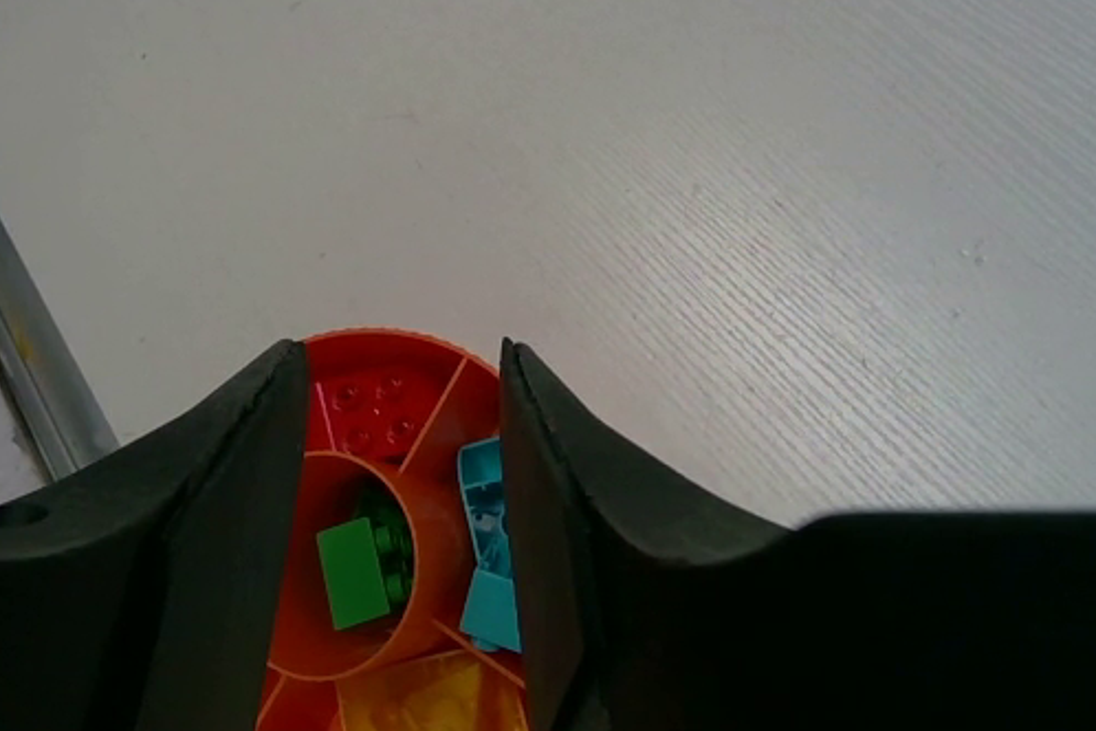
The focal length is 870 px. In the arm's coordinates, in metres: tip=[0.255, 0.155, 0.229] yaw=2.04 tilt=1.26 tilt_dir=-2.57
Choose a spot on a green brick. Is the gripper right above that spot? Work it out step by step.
Green brick: at (353, 573)
Going straight down, the gripper lands at: (577, 489)
Error right in the picture ≈ -0.061 m
Error up in the picture ≈ -0.033 m
Picture right, in the arm's axes = (cos(yaw), sin(yaw)) = (cos(2.04), sin(2.04)) = (-0.452, 0.892)
Picture up, in the arm's axes = (-sin(yaw), cos(yaw)) = (-0.892, -0.452)
Move = error right * picture right + error up * picture up = -0.061 * (-0.452, 0.892) + (-0.033) * (-0.892, -0.452) = (0.057, -0.039) m
New position = tip + move = (0.255, 0.155) + (0.057, -0.039) = (0.312, 0.116) m
Length of the move = sqrt(0.057^2 + (-0.039)^2) = 0.069 m
Lined up (within 0.02 m)? 0.069 >= 0.02, so no
